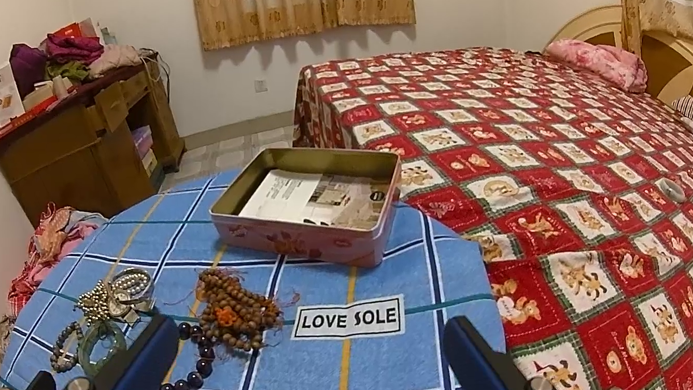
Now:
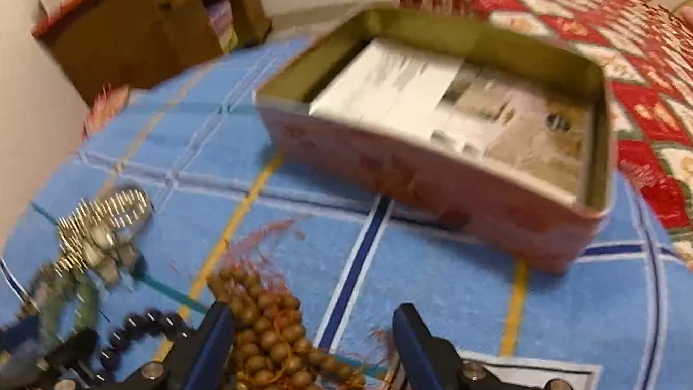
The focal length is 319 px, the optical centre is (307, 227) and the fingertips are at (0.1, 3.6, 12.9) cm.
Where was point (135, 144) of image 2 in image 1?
[124, 247]
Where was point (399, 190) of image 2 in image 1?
[288, 249]
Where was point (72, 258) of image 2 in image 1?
[96, 315]
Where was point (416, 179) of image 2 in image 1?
[292, 239]
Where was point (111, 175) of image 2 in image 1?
[113, 266]
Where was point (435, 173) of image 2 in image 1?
[301, 235]
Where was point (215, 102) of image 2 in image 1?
[178, 219]
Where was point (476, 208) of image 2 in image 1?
[321, 245]
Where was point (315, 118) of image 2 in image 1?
[244, 220]
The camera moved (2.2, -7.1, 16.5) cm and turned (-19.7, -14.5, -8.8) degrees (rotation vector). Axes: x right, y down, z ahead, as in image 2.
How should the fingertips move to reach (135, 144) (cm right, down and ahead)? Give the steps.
Same point in image 1: (124, 247)
Lens distortion: too large to triangulate
Depth ≈ 26.8 cm
Right of the camera ≈ -16.7 cm
Down from the camera ≈ -8.0 cm
From the fingertips = (right, down, depth) - fingertips = (-16.7, -8.0, 26.8) - (0.1, 3.6, 12.9) = (-16.8, -11.6, 13.9) cm
Is that point where the fingertips would close? no
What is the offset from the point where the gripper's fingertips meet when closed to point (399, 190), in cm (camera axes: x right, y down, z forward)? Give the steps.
Same point in image 1: (288, 249)
Lens distortion: small
With the camera's turn undone = (288, 249) rotated by (19.7, 14.5, 8.8) degrees = (376, 139)
Parallax in y = 139 - 190 = -51 px
Pixels from centre = 139 - 227 = -88 px
Depth = (focal length * move down - pixels from centre * move ahead) / parallax = (319 * (-7.1) - (-88) * 16.5) / (-51) = (-2264.9 - (-1452)) / (-51) = -812.9 / (-51) = 15.9 cm
Right of the camera ≈ 4.8 cm
Down from the camera ≈ -1.9 cm
From the fingertips = (right, down, depth) - fingertips = (4.8, -1.9, 15.9) - (0.1, 3.6, 12.9) = (4.7, -5.5, 3.0) cm
Is that point where the fingertips would close? no
